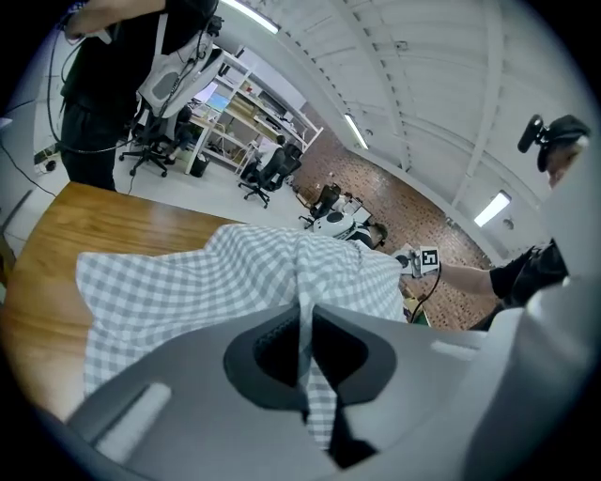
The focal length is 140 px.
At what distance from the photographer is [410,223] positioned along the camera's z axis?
2875 mm

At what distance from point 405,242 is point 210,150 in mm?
4335

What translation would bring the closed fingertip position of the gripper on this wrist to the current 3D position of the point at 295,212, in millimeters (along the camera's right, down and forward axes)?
(-198, -543, 3083)

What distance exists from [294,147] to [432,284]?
3.728 metres

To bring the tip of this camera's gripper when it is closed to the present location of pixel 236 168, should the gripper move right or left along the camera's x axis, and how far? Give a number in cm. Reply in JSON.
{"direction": "left", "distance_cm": 137.9}

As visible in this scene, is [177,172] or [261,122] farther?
[261,122]

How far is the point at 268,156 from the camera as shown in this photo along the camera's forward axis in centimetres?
196.2

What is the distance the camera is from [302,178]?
5.011m

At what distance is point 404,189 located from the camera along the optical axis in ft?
10.228

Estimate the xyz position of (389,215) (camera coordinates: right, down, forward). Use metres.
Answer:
(2.086, -0.461, 3.189)

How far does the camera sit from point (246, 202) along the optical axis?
2.011m

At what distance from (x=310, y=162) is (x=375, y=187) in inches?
105.46

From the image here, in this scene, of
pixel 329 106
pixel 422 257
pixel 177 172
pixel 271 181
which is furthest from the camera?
pixel 329 106

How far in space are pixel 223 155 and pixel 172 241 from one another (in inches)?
110.60

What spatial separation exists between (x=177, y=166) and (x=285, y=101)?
7.494 ft

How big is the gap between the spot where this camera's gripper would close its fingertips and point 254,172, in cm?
224.9

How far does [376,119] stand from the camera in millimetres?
2476

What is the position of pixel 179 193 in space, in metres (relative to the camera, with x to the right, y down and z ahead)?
(-1.255, -0.410, 1.156)

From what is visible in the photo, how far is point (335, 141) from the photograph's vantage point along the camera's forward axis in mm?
4645

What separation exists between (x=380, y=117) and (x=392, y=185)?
169.2 cm

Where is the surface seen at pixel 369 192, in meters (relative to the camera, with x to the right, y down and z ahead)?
(1.778, -1.148, 3.605)

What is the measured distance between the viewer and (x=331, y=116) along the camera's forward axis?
3.208 meters

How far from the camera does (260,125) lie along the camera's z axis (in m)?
2.166

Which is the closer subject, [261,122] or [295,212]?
[261,122]

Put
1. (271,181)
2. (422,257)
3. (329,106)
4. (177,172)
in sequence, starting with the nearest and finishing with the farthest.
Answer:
(422,257)
(177,172)
(271,181)
(329,106)

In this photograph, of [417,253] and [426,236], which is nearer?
[417,253]
